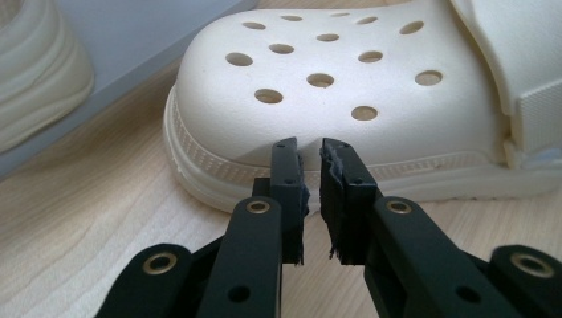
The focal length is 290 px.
> Is the spot at (444, 202) set back farther from the camera than the spot at (305, 69)? Yes or no?
yes
> Distance of the spot at (243, 68) from the lens? Reply in plain English.
Looking through the camera, the spot at (243, 68) is about 12.2 cm away.
> If I'm looking through this camera, how far away is the spot at (432, 142)? Reply in plain English.
The spot at (432, 142) sits 12.1 cm from the camera.
> Depth reading at the spot at (88, 68)? Reply in plain English.
The camera is separated from the spot at (88, 68) by 14.0 cm.
> distance camera the spot at (191, 158)
Reply in plain English.
From the viewpoint of this photo, the spot at (191, 158) is 12.8 cm away.
> Any idea how far the spot at (243, 68) is from the spot at (191, 158)? Reply in plain English.
The actual distance between the spot at (243, 68) and the spot at (191, 158) is close to 4.5 cm.
